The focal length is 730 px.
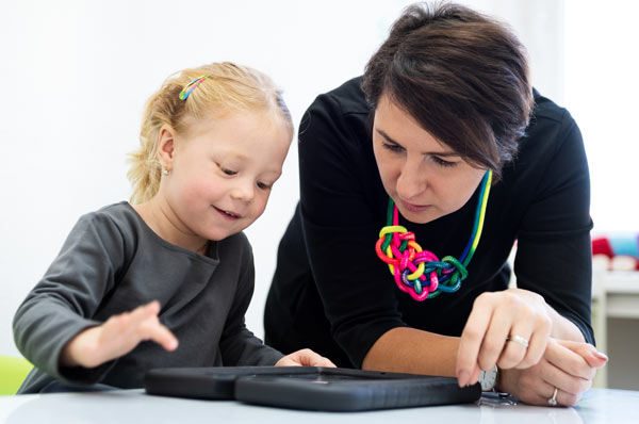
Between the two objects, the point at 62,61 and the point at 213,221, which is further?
the point at 62,61

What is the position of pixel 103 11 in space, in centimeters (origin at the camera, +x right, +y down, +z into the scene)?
(-51, -48, 174)

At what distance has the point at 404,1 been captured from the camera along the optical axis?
8.52 feet

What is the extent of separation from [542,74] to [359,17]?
0.87 meters

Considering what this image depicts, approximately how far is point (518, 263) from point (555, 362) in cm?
34

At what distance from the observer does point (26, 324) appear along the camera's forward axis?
723mm

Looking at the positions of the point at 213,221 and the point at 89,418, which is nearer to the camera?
the point at 89,418

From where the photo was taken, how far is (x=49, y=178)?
1.64 metres

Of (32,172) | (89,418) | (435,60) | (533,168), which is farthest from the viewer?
(32,172)

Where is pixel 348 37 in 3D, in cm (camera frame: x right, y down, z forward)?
(10, -58, 245)

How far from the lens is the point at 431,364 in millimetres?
954

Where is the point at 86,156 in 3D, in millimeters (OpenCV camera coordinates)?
(-546, -131, 1722)

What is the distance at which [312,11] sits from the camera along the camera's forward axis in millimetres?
2330

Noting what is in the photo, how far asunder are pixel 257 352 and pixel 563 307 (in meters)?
0.46

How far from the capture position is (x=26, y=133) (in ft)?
5.19

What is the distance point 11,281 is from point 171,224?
68cm

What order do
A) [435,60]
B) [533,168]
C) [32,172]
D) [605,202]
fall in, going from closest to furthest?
[435,60], [533,168], [32,172], [605,202]

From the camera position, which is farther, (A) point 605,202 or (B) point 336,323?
(A) point 605,202

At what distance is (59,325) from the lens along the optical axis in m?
0.68

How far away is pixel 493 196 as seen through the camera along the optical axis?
1154 mm

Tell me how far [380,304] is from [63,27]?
1031mm

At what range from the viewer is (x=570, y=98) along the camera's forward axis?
285 cm

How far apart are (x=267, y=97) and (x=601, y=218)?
1.96 metres
